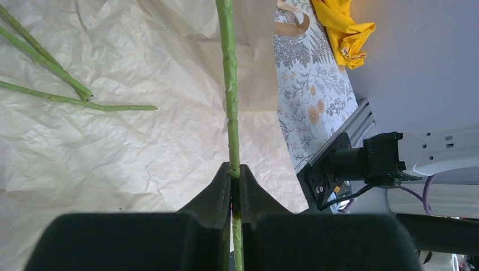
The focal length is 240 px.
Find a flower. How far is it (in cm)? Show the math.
Location: (313, 114)
Opposite edges: (312, 106), (315, 125)
Apparent size = √((315 − 312)² + (125 − 106)²) = 19 px
Real size ≈ 3.9 cm
Distance from the camera = focal length × real size ÷ apparent size = 240 × 3.9 ÷ 19 = 49.3 cm
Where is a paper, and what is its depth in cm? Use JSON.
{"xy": [90, 160], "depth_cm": 21.4}
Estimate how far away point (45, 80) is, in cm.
20.1
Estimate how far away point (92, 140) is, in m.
0.218
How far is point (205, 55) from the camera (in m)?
0.271
